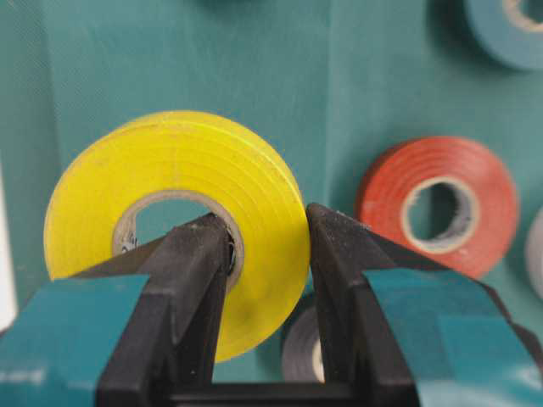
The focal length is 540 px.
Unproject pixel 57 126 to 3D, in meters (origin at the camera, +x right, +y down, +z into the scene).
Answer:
(-0.098, -0.034, 0.256)

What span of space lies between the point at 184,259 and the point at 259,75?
16.9 cm

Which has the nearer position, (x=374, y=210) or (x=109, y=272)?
(x=109, y=272)

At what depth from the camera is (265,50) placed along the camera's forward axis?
0.837ft

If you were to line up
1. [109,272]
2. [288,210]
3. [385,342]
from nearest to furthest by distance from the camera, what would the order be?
[385,342], [109,272], [288,210]

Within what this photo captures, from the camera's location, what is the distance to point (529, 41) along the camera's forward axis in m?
0.242

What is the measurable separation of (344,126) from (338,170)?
22mm

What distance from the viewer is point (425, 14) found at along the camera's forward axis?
0.256 metres

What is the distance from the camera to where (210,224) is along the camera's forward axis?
13.5 cm

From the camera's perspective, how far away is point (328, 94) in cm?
26.0

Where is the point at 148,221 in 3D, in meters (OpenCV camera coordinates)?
(-0.057, 0.011, 0.265)

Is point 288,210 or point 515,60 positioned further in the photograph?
point 515,60

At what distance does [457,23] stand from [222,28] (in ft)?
0.365

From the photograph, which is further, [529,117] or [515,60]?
[529,117]

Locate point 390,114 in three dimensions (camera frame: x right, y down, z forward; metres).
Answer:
(0.062, -0.042, 0.263)

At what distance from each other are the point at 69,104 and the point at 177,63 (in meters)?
0.055

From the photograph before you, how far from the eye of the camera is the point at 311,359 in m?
0.262

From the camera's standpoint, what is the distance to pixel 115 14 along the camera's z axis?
0.249 m

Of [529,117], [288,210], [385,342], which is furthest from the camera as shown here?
[529,117]

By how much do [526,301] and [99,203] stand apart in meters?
0.239

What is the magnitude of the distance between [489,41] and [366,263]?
184mm

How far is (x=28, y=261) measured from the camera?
262 mm

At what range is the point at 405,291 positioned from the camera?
0.283 ft
